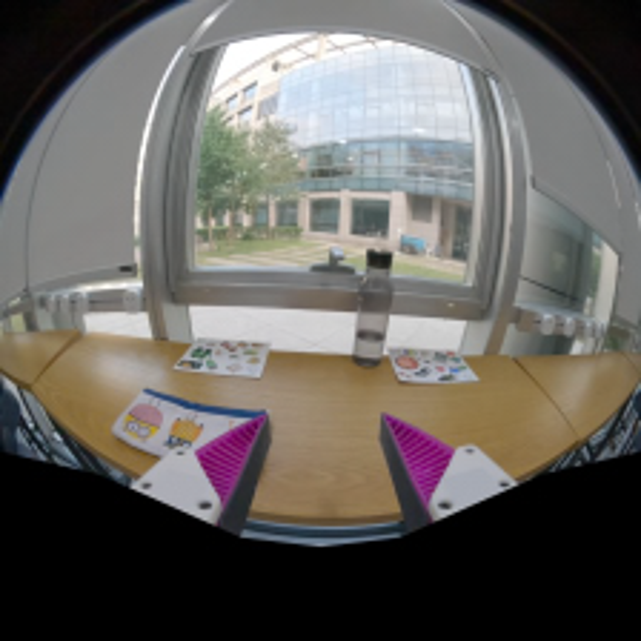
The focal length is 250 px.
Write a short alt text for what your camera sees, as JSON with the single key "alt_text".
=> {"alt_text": "A wooden table by a window, with a clear bottle, two sticker sheets and a cartoon-print pouch in front of a gripper."}
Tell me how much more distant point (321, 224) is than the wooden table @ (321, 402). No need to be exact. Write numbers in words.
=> seventeen centimetres
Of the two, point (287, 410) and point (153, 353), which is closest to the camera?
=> point (287, 410)
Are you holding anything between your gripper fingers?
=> No, they're open and empty.
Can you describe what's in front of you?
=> My two gripper fingers are held over a wooden table with a bottle, two sheets of colourful stickers and a flat item with cartoon characters on it, beside a window looking out on trees and a glass-fronted building.
